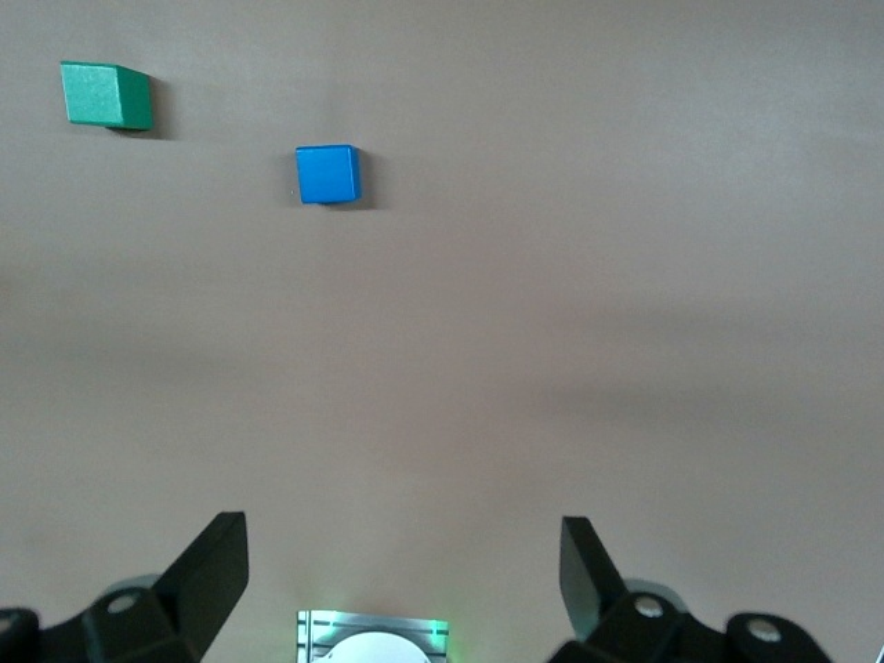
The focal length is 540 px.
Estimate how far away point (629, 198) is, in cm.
53.4
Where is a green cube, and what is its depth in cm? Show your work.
Pixel: (105, 95)
Opposite edges: (104, 124), (109, 64)
Size in pixels = √((109 - 104)² + (124 - 64)²) = 60 px
Actual size ≈ 5.0 cm
Distance = focal length · actual size / size in pixels = 540 · 5.0 / 60 = 45.0 cm
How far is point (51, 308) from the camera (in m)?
0.57
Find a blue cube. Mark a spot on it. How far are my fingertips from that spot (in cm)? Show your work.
Where the fingertips would meet: at (410, 528), depth ≈ 16.4 cm
Blue cube: at (326, 166), depth ≈ 48.1 cm
Ahead = object depth - fingertip depth = 48.1 - 16.4 = 31.7 cm
Right of the fingertips ≈ -9.6 cm
Down from the fingertips ≈ -21.1 cm
Distance = √(ahead² + right² + down²) = √(31.7² + (-9.6)² + (-21.1)²) = 39.3 cm
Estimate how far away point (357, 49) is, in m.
0.49
